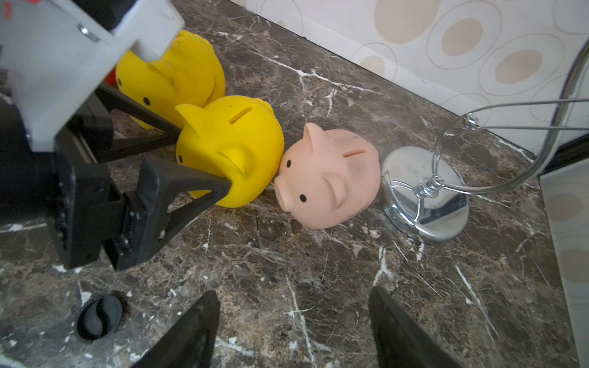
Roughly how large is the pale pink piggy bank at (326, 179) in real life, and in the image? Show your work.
Real size ≈ 10.8 cm
Edges: (297, 220), (358, 136)
Size in the image = √((358 − 297)² + (220 − 136)²) = 104 px
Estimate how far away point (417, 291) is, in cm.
26.4
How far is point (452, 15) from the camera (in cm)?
35.4
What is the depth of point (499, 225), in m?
0.337
